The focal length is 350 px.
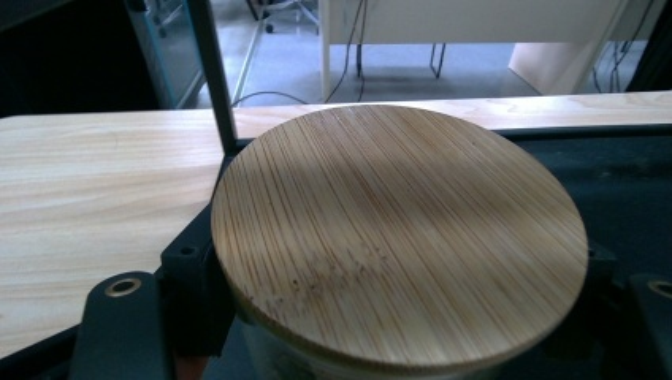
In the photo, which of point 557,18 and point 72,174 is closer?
point 72,174

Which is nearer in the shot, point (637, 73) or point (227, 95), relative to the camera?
point (227, 95)

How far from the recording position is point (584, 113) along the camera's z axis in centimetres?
29.5

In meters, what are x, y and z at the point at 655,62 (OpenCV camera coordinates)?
(1.047, -0.419, 1.122)

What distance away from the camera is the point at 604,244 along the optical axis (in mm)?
173

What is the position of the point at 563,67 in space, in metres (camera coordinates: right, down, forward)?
(1.061, -0.575, 1.592)

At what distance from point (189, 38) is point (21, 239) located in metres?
1.666

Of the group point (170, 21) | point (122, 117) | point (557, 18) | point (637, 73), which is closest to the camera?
point (122, 117)

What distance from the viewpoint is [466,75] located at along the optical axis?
194.2 cm

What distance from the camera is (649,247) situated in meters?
0.171

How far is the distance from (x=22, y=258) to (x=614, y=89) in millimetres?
2032

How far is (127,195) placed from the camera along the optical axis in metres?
0.217

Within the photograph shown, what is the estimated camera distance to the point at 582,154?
229mm

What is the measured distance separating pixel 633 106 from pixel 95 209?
16.93 inches

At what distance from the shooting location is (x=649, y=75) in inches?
44.97

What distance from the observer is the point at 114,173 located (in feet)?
0.771

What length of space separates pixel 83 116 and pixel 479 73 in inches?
81.12
